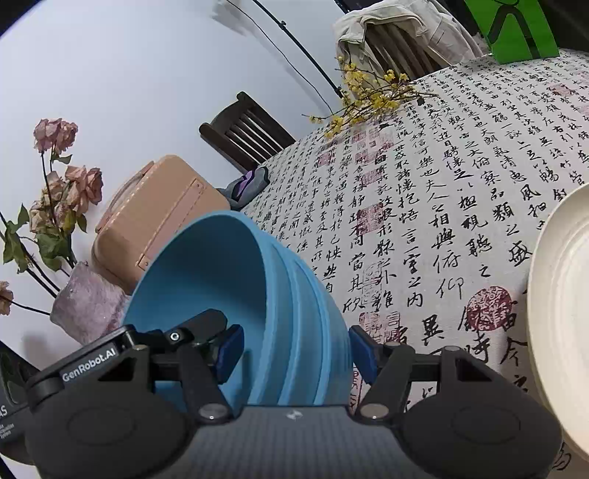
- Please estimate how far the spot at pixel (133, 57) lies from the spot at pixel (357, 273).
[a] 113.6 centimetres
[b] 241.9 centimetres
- [a]
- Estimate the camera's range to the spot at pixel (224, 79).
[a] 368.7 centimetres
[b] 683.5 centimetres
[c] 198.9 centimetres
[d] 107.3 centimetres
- [d]
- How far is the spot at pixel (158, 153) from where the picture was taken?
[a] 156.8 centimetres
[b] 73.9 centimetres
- [b]
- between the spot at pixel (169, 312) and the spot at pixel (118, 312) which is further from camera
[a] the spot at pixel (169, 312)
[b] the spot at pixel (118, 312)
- [b]
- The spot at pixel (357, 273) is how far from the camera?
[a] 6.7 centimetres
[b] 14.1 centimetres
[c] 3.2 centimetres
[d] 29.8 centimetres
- [d]
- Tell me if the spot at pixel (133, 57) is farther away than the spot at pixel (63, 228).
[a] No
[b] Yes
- [b]
